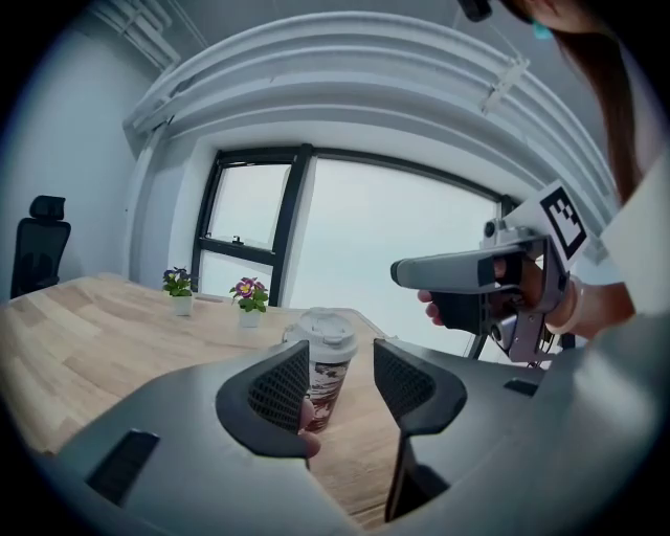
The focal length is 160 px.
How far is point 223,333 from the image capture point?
0.367m

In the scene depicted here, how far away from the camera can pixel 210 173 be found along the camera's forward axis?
1.104 meters

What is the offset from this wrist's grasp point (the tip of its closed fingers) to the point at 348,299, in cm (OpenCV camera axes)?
(6.5, 19.8, 102.8)

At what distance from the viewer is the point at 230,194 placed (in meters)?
1.179

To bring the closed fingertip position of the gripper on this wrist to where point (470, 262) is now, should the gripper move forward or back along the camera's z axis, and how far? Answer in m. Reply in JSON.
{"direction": "back", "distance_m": 0.024}

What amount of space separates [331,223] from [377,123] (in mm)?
714

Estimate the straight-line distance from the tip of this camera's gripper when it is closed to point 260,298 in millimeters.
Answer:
406

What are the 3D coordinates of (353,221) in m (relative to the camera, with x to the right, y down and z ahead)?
(0.108, -0.316, 1.097)

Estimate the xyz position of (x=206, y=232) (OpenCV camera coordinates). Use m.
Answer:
(-1.219, -0.304, 1.205)

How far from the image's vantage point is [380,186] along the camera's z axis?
1059mm

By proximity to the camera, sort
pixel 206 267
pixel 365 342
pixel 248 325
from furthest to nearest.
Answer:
pixel 206 267, pixel 365 342, pixel 248 325

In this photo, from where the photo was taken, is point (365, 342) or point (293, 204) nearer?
point (365, 342)

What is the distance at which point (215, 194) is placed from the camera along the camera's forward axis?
1.170m

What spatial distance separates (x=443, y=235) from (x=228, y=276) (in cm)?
176.7

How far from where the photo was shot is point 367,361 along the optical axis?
402 millimetres

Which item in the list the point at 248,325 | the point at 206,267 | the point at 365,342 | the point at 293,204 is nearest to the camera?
the point at 248,325

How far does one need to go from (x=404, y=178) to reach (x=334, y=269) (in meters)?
0.857

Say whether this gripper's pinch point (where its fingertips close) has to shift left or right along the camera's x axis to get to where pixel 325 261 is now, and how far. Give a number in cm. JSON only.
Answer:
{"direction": "left", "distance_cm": 10.2}

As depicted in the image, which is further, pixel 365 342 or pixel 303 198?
pixel 303 198

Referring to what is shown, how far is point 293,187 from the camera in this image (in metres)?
1.038

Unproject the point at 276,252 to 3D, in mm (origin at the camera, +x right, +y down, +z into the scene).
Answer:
(-431, -91, 1069)

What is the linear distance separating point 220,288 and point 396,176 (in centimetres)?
174.5

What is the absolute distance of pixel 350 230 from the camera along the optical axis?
43.48 inches

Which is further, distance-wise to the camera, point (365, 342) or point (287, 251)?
point (287, 251)

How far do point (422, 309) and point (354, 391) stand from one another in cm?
99.8

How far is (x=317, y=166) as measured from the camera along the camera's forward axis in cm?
110.0

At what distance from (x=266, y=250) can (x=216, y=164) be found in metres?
1.029
